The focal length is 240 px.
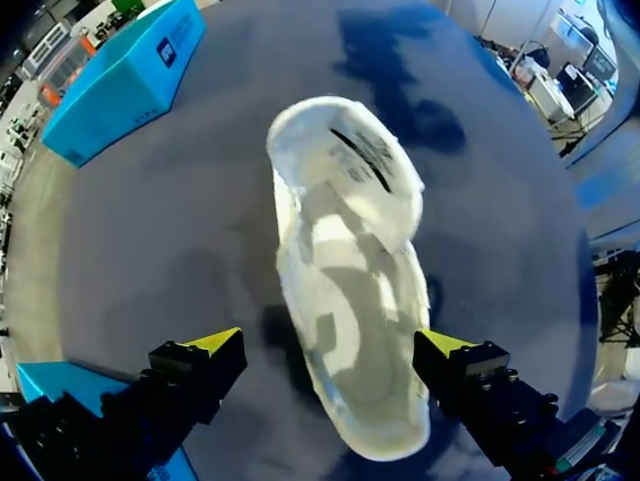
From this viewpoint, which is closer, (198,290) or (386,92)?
(198,290)

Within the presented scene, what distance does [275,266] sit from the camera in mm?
223

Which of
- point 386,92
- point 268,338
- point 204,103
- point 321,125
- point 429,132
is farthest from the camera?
point 204,103

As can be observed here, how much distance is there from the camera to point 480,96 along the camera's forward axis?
264 millimetres

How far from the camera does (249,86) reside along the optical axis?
0.291 m

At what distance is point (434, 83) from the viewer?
27.2 centimetres

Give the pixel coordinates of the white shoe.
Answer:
(351, 293)

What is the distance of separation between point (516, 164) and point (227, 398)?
0.452 meters

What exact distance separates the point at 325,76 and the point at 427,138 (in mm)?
171

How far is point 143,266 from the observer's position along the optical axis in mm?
235

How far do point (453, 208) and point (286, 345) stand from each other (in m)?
0.218

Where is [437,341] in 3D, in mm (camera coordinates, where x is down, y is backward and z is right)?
(40, -81, 46)

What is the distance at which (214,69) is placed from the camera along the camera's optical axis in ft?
1.034

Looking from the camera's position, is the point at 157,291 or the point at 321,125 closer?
the point at 321,125

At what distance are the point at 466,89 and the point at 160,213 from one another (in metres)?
0.474

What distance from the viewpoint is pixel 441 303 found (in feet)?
0.665

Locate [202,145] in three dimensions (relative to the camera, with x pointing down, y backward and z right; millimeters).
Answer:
(-124, -269, -154)

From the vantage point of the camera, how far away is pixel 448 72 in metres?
0.279
